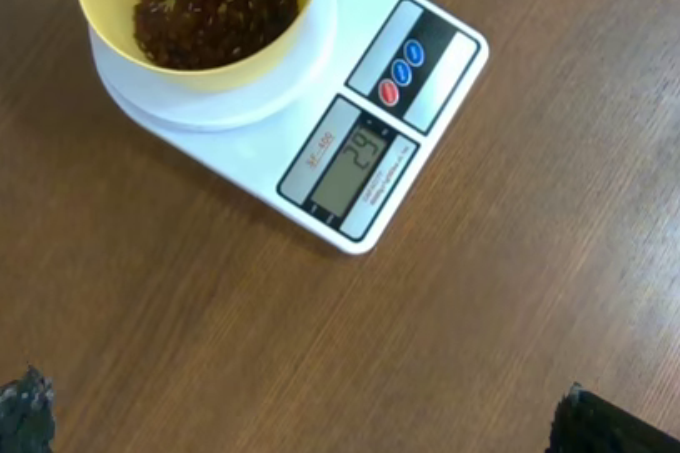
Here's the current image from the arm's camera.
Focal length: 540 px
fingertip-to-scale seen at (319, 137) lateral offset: Right by 5 mm
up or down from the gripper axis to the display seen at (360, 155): Down
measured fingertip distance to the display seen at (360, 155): 223 mm
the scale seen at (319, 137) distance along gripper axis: 224 mm
